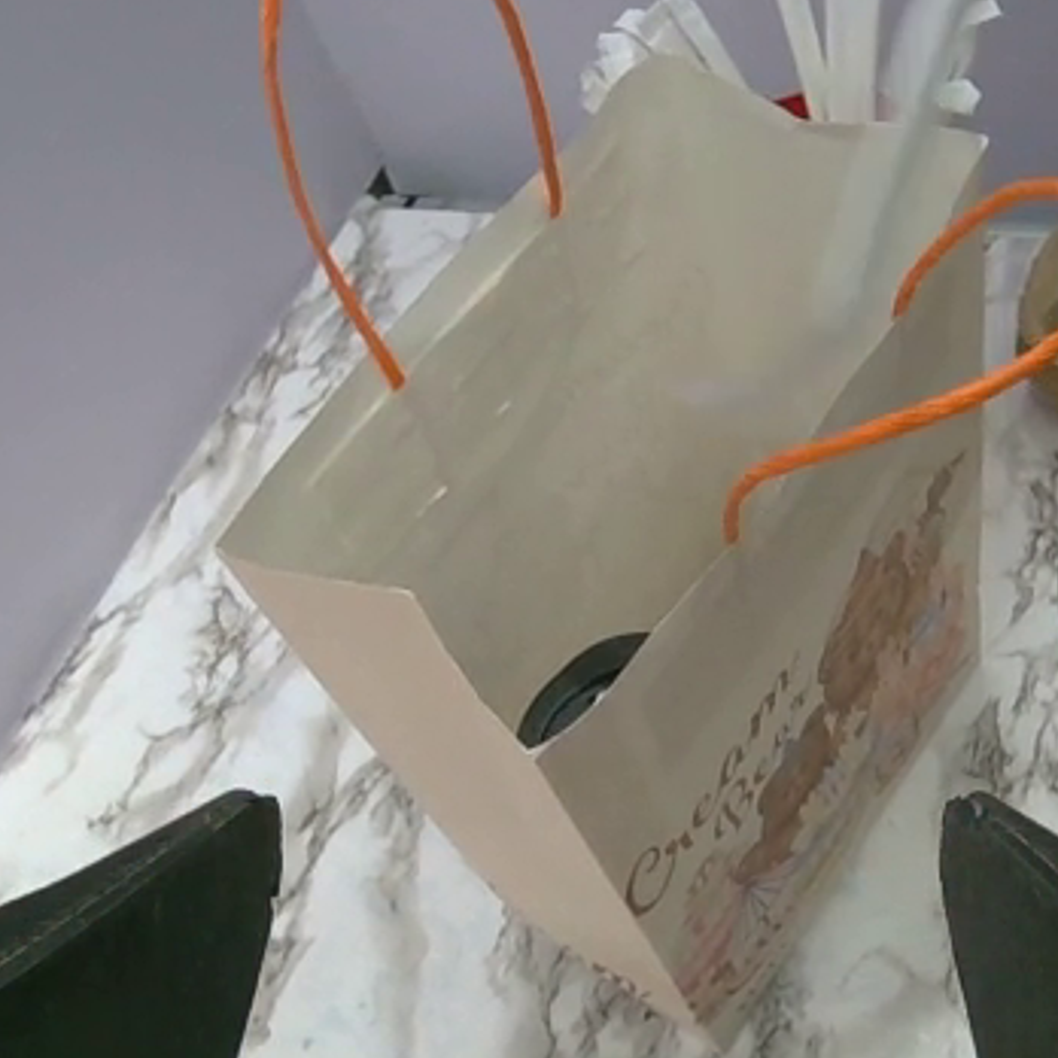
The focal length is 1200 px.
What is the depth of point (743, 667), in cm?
31.1
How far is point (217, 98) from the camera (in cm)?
70.7
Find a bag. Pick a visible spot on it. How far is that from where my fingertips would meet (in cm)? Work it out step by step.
Where the fingertips would meet: pixel (604, 821), depth ~ 14.9 cm
Bag: pixel (487, 533), depth ~ 38.3 cm
Forward = object depth - fingertip depth = 38.3 - 14.9 = 23.4 cm
Right of the fingertips ~ -4.7 cm
Down from the fingertips ~ -6.3 cm
Distance = sqrt(forward**2 + right**2 + down**2) = sqrt(23.4**2 + (-4.7)**2 + (-6.3)**2) = 24.7 cm
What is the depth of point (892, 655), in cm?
42.1
